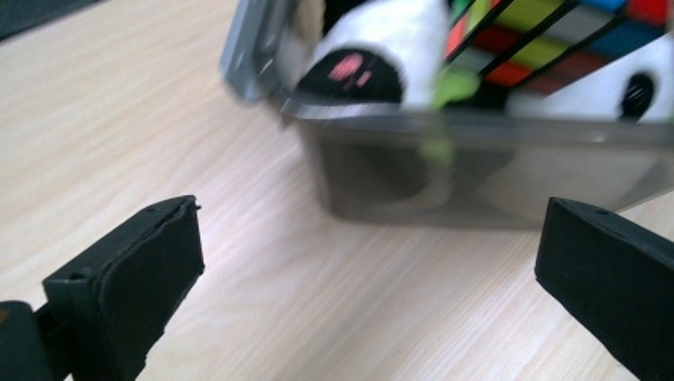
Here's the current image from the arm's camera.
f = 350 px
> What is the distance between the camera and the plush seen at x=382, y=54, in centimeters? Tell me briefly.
About 15.3 centimetres from the camera.
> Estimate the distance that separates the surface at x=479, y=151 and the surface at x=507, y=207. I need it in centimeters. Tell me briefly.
I get 7.5 centimetres.
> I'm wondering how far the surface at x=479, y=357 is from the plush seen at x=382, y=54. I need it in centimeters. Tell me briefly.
Straight line: 18.0 centimetres.
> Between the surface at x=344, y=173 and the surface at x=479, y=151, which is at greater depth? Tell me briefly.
The more distant is the surface at x=344, y=173.
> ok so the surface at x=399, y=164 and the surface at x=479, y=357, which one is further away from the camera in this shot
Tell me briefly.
My answer is the surface at x=479, y=357.
